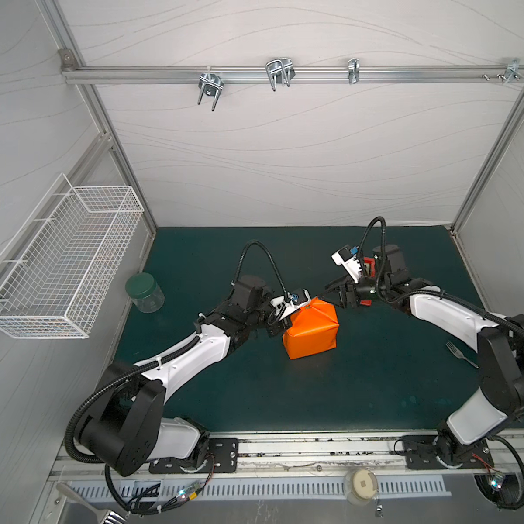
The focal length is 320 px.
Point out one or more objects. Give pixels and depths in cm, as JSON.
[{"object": "green lidded glass jar", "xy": [148, 296], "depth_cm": 94.0}, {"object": "white wire basket", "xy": [54, 277], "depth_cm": 70.0}, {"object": "metal bracket with bolts", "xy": [513, 71], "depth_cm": 78.6}, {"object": "aluminium base rail", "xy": [340, 454], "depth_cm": 76.4}, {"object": "white vented cable duct", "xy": [80, 491], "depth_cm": 70.8}]
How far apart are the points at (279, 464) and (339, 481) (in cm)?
14.3
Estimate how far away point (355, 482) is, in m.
0.628
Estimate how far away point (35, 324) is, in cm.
56.7
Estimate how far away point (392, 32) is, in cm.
78.0
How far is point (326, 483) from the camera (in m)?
0.722
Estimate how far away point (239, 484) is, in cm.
72.0
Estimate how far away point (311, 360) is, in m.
0.896
